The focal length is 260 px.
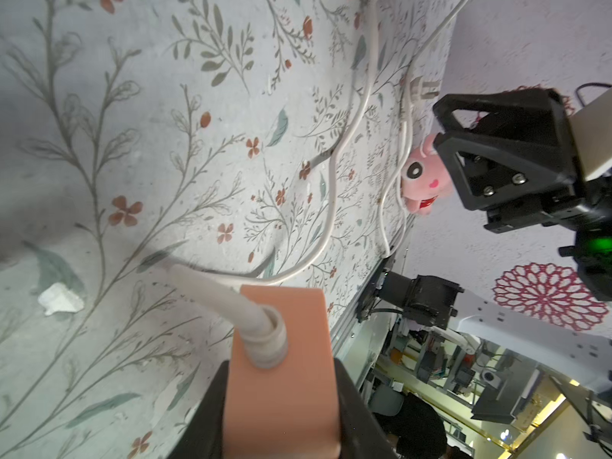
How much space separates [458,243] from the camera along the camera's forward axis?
29.68 inches

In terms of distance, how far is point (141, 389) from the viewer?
13.2 cm

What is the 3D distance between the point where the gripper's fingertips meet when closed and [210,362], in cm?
10.2

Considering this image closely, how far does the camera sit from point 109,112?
3.49 inches

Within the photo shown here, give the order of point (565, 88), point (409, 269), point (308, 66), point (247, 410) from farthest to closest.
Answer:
point (409, 269)
point (565, 88)
point (308, 66)
point (247, 410)

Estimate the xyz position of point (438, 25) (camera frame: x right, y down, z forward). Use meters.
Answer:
(0.176, -0.256, 0.357)

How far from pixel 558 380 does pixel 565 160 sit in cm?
40.5

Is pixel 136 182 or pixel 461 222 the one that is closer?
pixel 136 182

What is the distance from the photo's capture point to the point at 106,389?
116 millimetres

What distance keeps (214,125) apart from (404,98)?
0.941 ft

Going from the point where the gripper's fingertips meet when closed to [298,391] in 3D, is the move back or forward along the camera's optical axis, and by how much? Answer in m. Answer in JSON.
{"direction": "back", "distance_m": 0.025}

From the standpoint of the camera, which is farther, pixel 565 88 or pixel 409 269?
pixel 409 269

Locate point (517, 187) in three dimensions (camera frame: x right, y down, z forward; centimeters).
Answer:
(15.8, -3.0, 20.6)

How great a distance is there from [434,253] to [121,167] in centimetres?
86.1

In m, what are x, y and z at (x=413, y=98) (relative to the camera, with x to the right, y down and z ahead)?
(0.143, -0.166, 0.358)

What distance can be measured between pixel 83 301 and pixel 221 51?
0.392 feet

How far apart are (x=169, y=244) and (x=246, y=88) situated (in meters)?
0.087

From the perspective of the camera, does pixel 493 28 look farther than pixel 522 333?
Yes

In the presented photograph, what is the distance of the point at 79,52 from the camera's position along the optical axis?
78mm

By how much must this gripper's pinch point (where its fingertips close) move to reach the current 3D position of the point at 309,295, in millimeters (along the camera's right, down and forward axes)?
(8, -28, -5)

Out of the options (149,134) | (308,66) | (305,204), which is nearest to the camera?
(149,134)

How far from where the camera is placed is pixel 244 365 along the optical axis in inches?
2.85

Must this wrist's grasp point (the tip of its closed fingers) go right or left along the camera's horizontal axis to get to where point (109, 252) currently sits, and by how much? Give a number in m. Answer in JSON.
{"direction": "left", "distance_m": 0.075}

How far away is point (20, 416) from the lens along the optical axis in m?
0.091

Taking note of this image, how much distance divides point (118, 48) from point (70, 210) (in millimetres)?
57

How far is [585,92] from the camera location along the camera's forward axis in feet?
1.711

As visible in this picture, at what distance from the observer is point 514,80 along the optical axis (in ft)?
1.852
